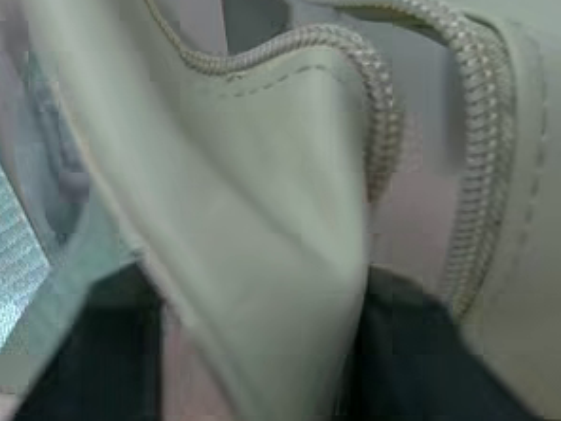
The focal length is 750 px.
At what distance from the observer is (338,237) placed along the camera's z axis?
0.254 ft

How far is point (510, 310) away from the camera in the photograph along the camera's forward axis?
0.306 ft

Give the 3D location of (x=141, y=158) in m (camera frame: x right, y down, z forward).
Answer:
(-0.015, -0.005, 0.078)

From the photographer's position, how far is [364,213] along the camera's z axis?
80mm

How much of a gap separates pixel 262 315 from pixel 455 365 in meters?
0.018

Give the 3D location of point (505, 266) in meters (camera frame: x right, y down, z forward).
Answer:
(0.025, 0.006, 0.089)

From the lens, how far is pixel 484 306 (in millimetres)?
92

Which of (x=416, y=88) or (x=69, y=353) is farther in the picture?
(x=416, y=88)

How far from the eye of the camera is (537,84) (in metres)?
0.082

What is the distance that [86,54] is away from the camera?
85mm

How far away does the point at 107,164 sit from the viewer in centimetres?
7.9

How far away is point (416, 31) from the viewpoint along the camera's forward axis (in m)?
0.087

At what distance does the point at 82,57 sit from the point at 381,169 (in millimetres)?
36

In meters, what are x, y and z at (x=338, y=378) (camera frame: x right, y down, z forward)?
(0.005, 0.017, 0.076)

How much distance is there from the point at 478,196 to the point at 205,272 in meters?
0.031

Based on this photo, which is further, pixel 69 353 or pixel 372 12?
pixel 372 12

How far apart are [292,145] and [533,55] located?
0.027m

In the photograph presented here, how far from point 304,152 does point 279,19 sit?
25 mm

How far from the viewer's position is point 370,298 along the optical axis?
0.264 ft
